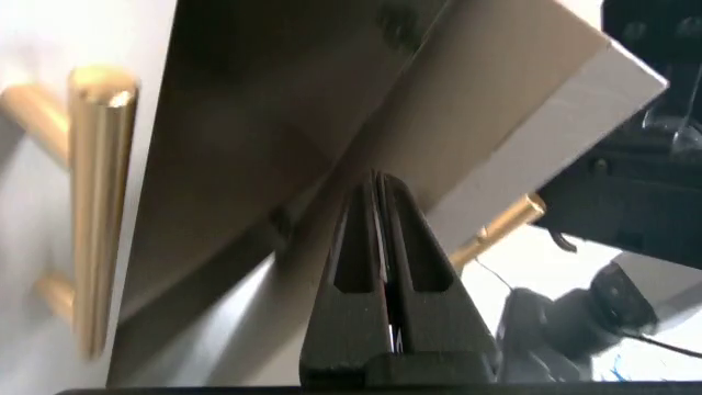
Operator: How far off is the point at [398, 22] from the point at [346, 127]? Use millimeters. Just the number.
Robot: 138
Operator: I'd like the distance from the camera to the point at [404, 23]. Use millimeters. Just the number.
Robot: 415
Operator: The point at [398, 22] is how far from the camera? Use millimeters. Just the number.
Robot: 418
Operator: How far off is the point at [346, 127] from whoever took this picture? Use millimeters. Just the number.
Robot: 461
